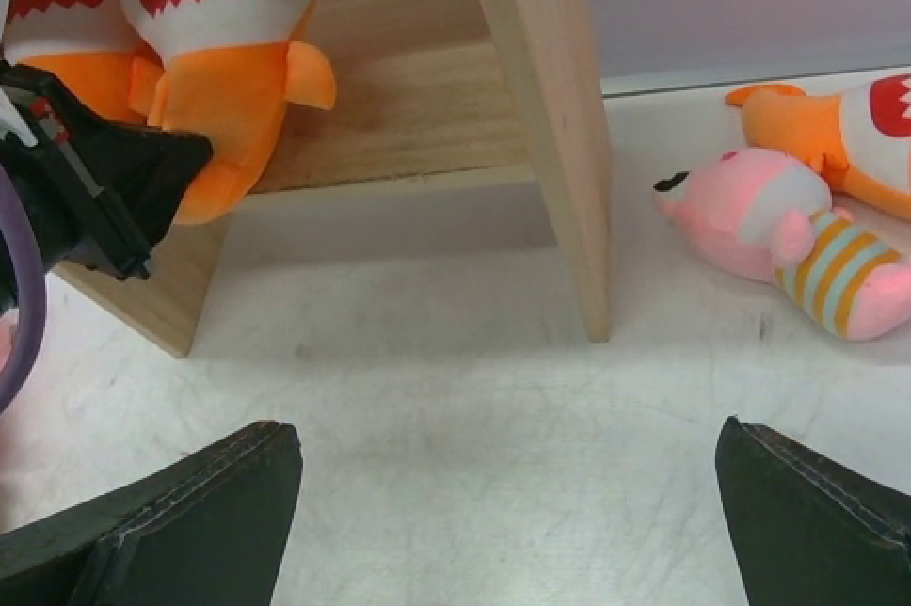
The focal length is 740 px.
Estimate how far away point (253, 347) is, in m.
0.664
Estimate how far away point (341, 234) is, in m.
0.699
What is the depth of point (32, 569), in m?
0.073
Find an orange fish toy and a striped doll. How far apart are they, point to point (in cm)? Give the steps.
Orange fish toy: pixel (66, 27), depth ≈ 43.5 cm
Striped doll: pixel (757, 213), depth ≈ 50.4 cm
Offset in the image plane ≈ 44.3 cm
Depth offset = 50.4 - 43.5 = 6.9 cm
Straight-line distance = √(offset in the image plane² + depth offset²) = √(44.3² + 6.9²) = 44.8 cm
